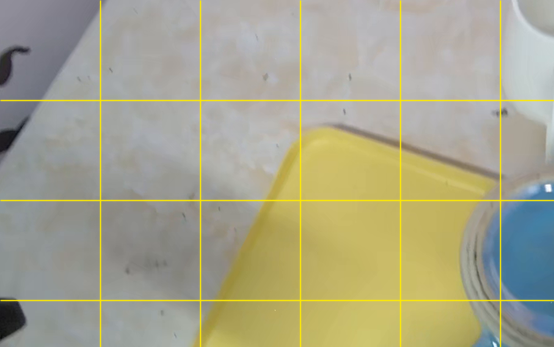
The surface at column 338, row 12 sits 17 inches from the camera.
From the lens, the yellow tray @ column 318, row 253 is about 13 inches away.
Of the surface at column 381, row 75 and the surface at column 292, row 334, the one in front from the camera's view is the surface at column 292, row 334.
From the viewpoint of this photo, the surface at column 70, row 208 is 20 inches away.
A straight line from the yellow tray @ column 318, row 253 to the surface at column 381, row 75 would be 6 inches long.
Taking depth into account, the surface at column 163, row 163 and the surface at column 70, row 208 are 5 inches apart.
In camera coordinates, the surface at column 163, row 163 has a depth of 18 inches.
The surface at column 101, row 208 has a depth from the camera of 19 inches.
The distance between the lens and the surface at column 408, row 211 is 12 inches.
